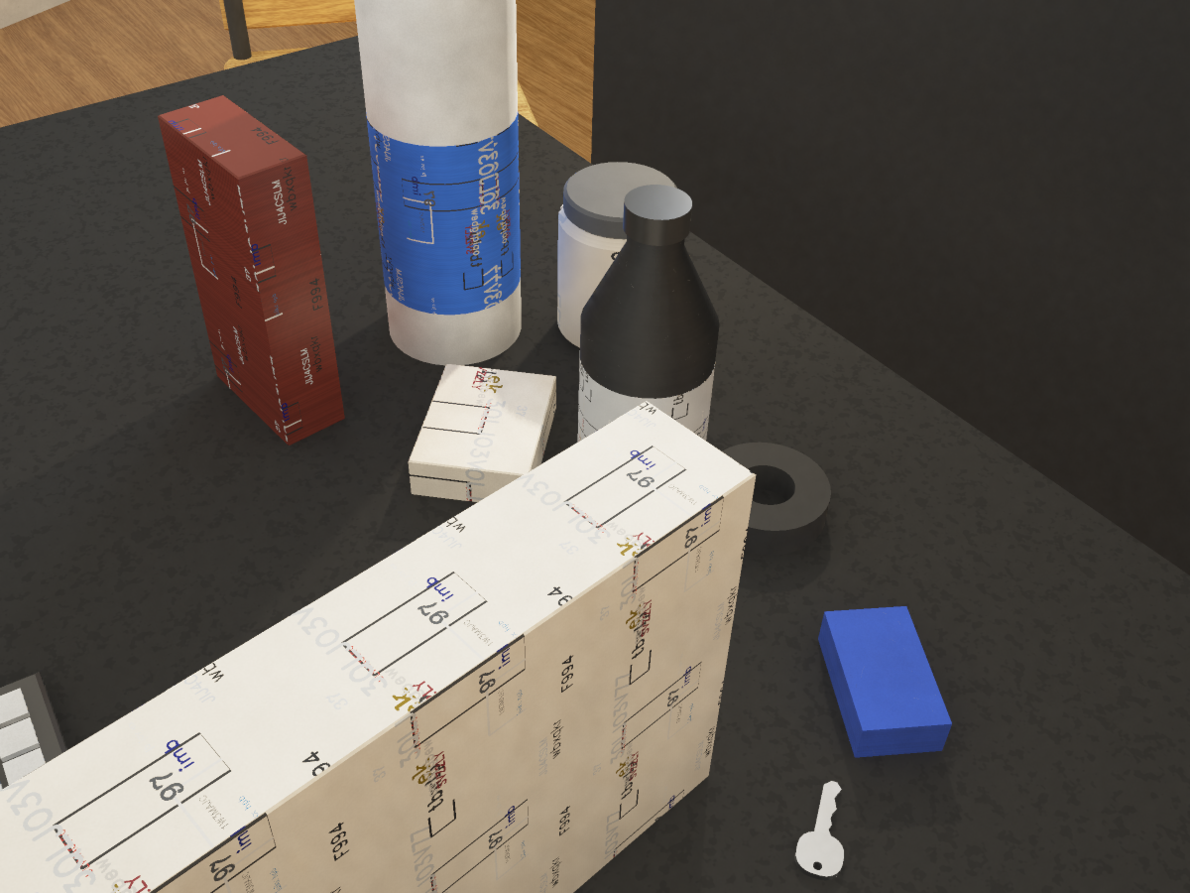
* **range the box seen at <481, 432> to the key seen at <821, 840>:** 293 mm
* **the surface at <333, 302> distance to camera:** 831 mm
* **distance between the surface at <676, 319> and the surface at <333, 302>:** 357 mm
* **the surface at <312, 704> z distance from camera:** 354 mm
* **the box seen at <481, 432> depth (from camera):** 695 mm
